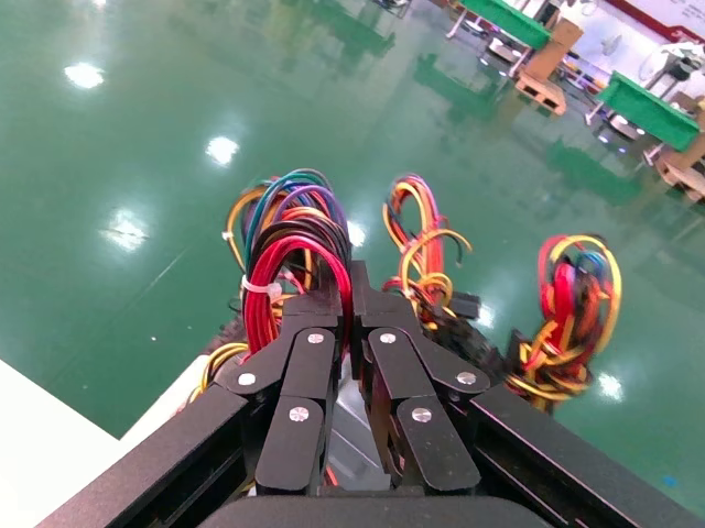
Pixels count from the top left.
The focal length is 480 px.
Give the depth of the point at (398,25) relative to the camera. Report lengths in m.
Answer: Maybe 4.233 metres.
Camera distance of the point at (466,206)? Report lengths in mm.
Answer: The depth is 2640 millimetres.
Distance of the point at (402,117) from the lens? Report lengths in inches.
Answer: About 119.4 inches from the camera.
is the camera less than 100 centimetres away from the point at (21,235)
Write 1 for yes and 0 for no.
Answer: 0
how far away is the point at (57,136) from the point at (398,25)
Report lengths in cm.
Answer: About 339.7 centimetres.
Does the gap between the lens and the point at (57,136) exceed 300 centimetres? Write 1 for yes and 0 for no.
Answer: 0
